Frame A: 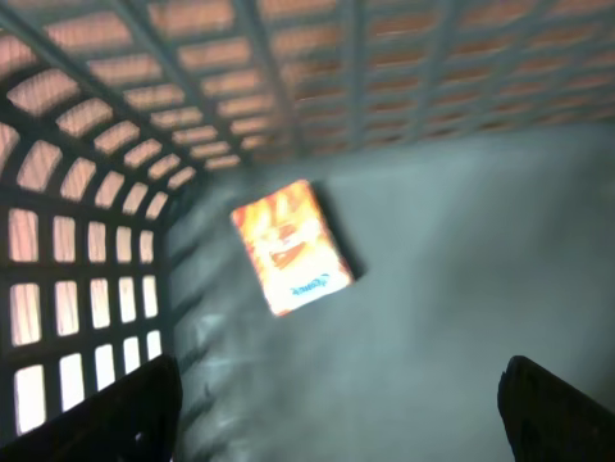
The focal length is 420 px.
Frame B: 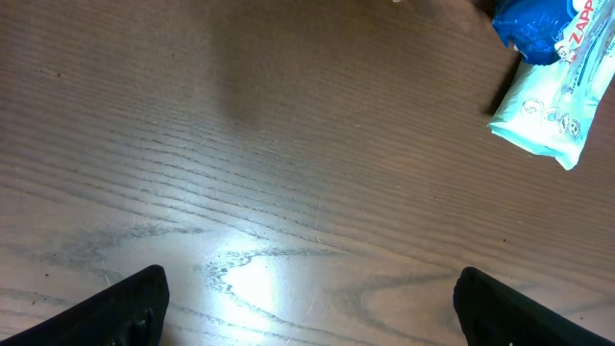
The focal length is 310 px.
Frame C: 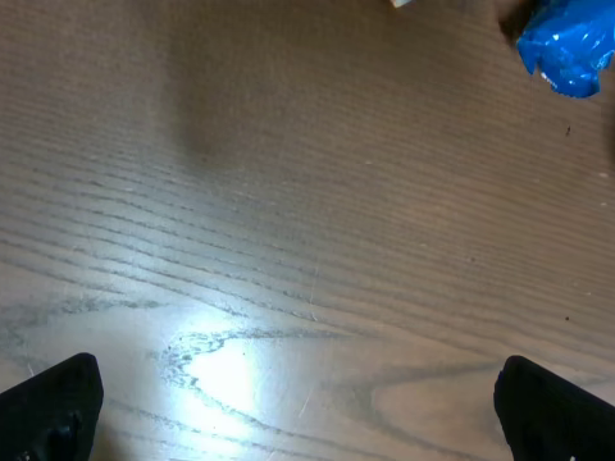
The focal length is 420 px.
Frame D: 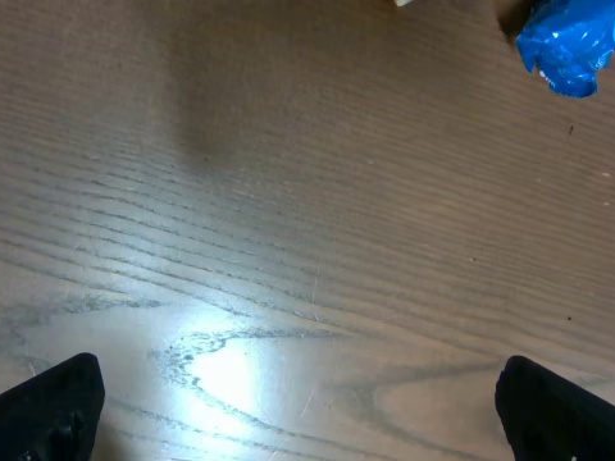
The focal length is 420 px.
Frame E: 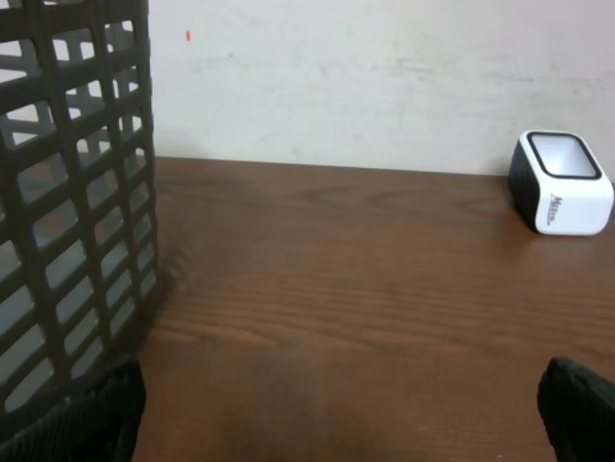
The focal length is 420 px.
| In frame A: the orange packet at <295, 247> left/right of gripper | left |
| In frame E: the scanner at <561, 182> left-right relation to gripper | right |
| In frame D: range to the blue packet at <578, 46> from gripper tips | 0.198 meters |
